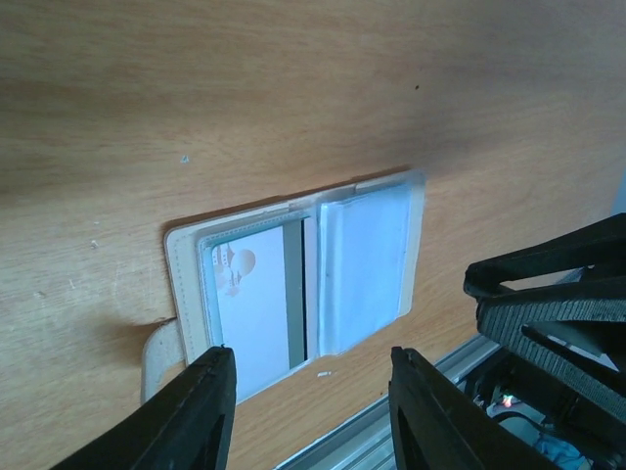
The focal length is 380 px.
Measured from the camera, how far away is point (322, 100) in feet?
0.577

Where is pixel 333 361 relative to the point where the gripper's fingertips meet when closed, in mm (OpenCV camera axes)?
(14, 50, 151)

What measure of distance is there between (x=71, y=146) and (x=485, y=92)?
248mm

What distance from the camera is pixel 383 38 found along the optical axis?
18.7cm

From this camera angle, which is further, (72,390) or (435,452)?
(72,390)

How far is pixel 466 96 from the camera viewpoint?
0.806 ft

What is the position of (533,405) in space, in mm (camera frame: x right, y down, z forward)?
(248, 192, 420)

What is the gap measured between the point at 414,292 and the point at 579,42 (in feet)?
0.856

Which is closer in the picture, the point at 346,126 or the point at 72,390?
the point at 72,390

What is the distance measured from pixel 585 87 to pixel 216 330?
0.403 metres

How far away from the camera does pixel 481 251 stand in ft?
1.089

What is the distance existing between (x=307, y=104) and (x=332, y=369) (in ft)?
0.544

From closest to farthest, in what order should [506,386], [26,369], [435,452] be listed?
[435,452] → [26,369] → [506,386]

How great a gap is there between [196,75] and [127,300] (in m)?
0.089

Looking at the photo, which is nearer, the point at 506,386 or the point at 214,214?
the point at 214,214

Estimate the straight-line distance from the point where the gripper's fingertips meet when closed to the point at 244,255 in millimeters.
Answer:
81

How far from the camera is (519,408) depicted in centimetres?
45.8

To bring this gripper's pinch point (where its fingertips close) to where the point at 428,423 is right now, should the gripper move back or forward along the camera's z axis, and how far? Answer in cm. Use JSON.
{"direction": "back", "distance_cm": 2.6}

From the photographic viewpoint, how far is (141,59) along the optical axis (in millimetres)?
125

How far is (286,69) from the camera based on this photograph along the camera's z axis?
0.523 ft

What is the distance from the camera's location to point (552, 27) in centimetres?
28.6

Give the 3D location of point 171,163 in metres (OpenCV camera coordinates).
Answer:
(-0.051, -0.026, 0.142)

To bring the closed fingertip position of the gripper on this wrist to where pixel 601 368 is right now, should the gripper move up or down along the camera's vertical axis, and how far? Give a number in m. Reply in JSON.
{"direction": "down", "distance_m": 0.019}

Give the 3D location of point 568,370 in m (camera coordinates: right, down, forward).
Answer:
(0.097, 0.052, 0.142)

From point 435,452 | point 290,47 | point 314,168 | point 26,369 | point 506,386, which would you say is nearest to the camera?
point 435,452

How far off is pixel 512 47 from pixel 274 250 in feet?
0.733

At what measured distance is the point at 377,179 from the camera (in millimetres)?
215
